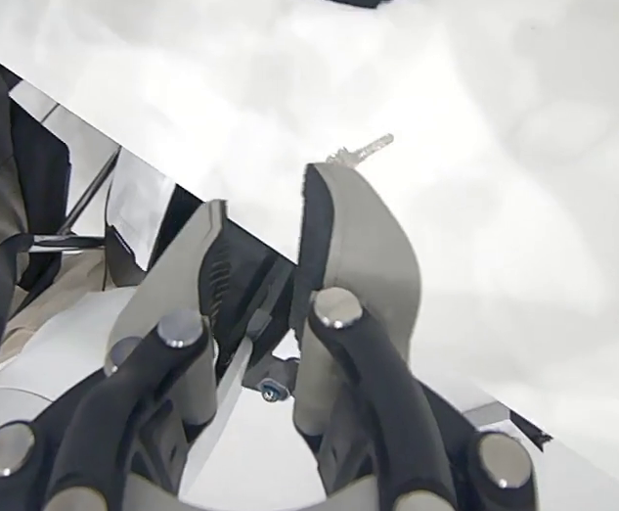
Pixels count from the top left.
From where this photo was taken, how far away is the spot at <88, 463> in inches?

2.5 inches

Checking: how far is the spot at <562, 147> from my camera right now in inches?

12.2 inches

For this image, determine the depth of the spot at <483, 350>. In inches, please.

16.8 inches

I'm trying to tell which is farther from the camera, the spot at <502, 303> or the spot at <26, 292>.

the spot at <26, 292>

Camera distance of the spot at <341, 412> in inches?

3.2 inches

